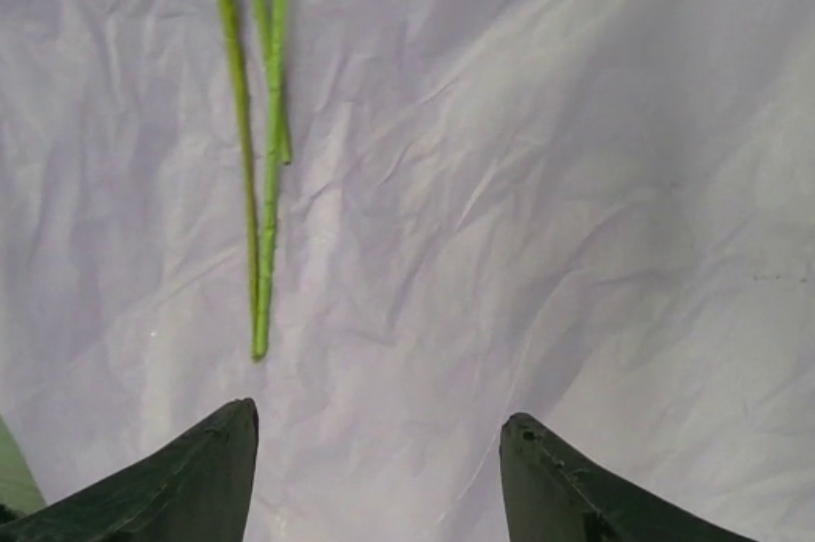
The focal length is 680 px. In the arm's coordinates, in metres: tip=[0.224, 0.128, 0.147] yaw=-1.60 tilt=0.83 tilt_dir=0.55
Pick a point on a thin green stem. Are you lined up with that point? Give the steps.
Thin green stem: pixel (231, 42)
Where the gripper would land if lowered vertically: (548, 332)
Gap right in the picture ≈ -0.147 m
Gap up in the picture ≈ 0.116 m
Picture right, in the arm's axes = (cos(yaw), sin(yaw)) = (cos(-1.60), sin(-1.60)) = (-0.029, -1.000)
Picture up, in the arm's axes = (-sin(yaw), cos(yaw)) = (1.000, -0.029)
Move = gap right * picture right + gap up * picture up = -0.147 * (-0.029, -1.000) + 0.116 * (1.000, -0.029) = (0.120, 0.144) m
New position = tip + move = (0.224, 0.128) + (0.120, 0.144) = (0.344, 0.272) m
Distance to move = sqrt(0.120^2 + 0.144^2) = 0.187 m
Lined up (within 0.02 m)? 0.187 >= 0.02, so no
